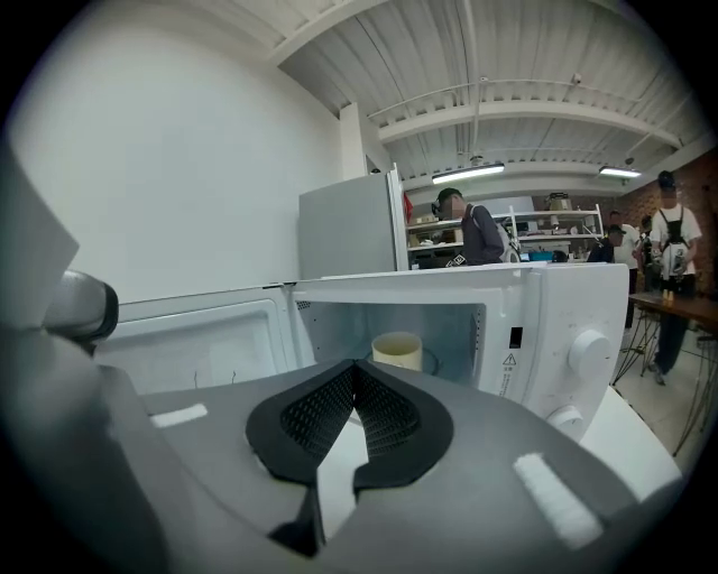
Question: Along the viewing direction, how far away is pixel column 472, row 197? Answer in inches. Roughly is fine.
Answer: 109

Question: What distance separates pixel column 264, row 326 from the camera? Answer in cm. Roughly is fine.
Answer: 24

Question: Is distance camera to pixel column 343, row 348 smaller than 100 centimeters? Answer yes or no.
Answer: yes

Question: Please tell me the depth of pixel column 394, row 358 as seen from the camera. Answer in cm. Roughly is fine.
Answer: 23

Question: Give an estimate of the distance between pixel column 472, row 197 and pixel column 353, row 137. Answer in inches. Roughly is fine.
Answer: 107

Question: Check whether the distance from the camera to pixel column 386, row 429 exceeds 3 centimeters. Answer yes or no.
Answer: yes

